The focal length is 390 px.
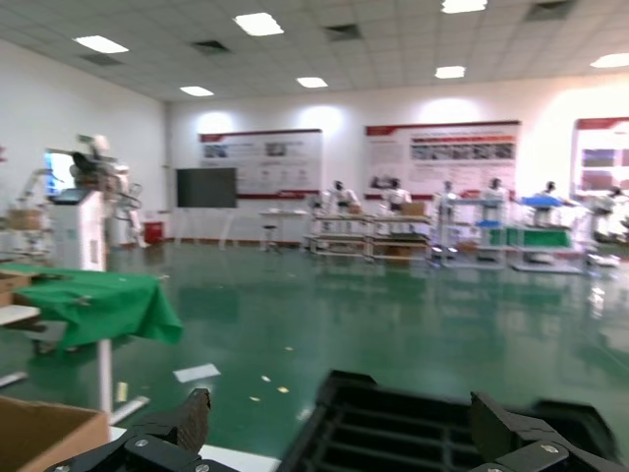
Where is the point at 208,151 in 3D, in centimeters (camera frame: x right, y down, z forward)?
(-244.1, -195.8, 872.2)

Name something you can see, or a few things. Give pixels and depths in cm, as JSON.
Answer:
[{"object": "box", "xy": [38, 429], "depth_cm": 47.3}, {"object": "container", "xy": [393, 433], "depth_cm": 47.5}]

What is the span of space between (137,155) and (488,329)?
26.426ft

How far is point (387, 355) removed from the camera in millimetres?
2986

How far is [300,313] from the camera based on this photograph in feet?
13.362

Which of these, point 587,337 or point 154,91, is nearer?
point 587,337

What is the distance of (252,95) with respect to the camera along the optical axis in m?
8.566

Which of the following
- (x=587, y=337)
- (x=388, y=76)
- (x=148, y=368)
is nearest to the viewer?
(x=148, y=368)

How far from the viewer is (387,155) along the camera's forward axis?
7704 millimetres

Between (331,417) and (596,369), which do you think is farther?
(596,369)

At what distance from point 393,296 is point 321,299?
94.9 cm

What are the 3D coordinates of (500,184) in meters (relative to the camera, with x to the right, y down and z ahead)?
(3.417, -1.000, 7.108)

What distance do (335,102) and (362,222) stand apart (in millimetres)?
2650

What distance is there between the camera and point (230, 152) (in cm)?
859.1

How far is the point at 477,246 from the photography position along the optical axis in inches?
276.46

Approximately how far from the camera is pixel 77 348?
298.8cm

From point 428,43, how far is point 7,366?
6588 mm

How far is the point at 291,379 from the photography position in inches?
98.86
